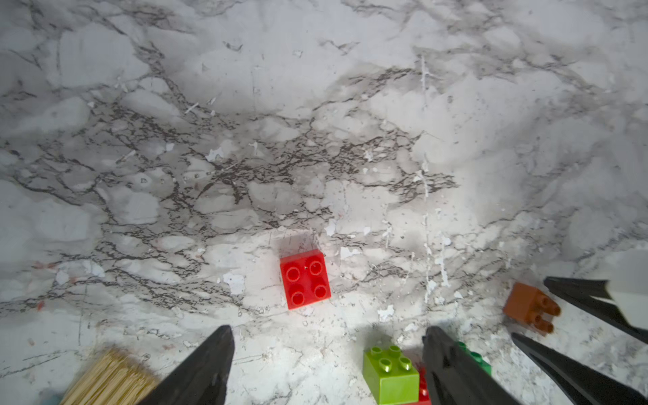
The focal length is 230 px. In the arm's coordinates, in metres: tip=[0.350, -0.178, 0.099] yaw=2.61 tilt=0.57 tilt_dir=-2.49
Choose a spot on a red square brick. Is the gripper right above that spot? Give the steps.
Red square brick: at (304, 279)
Where the gripper would land: (305, 289)
Error right in the image ≈ 0.000 m
Error up in the image ≈ 0.007 m
Image right, in the arm's axes = (cos(yaw), sin(yaw)) = (cos(2.61), sin(2.61)) = (-0.862, 0.507)
Image up, in the arm's axes = (-sin(yaw), cos(yaw)) = (-0.507, -0.862)
Move = error right * image right + error up * image up = 0.000 * (-0.862, 0.507) + 0.007 * (-0.507, -0.862) = (-0.004, -0.006) m
Target = tip + move = (0.350, -0.178) + (-0.004, -0.006) = (0.346, -0.184) m
Distance to move = sqrt((-0.004)^2 + (-0.006)^2) = 0.007 m
Lined up (within 0.02 m)? 0.007 < 0.02, so yes
